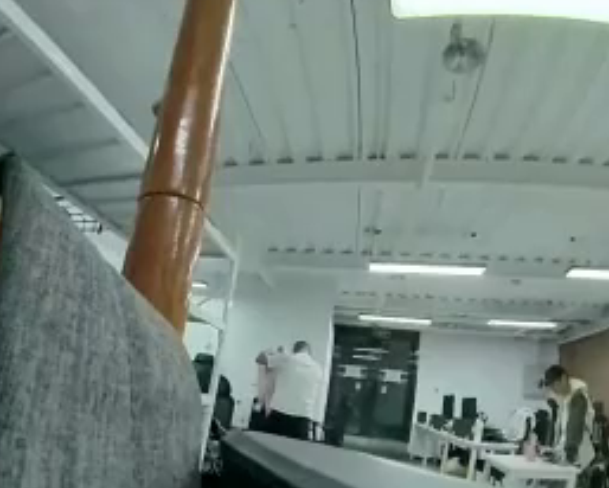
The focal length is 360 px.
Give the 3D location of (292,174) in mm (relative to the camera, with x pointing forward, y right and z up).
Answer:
(3002, -81, 565)

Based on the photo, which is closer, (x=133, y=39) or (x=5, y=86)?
(x=5, y=86)

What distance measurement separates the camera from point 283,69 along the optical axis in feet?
6.867

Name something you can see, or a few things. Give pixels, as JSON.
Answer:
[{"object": "grey strap", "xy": [67, 453]}]

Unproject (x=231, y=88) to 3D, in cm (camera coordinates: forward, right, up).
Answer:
(221.6, -41.4, 100.5)

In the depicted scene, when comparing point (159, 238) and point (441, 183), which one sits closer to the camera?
point (159, 238)

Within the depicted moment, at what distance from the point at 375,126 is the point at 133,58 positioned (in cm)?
165.8

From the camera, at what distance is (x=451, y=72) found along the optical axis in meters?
1.630

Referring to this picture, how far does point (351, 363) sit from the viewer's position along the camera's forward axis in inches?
232.91

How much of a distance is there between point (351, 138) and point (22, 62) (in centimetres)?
228.8

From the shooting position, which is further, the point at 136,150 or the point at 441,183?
the point at 441,183

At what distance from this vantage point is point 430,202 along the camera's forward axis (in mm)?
3378

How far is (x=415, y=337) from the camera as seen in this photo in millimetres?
5963

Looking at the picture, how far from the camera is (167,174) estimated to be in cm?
14.7

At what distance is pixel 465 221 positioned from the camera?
11.979ft

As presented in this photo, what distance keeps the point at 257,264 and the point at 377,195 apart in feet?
6.436

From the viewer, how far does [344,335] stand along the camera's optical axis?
6.041 m

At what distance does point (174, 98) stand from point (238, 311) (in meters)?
5.408
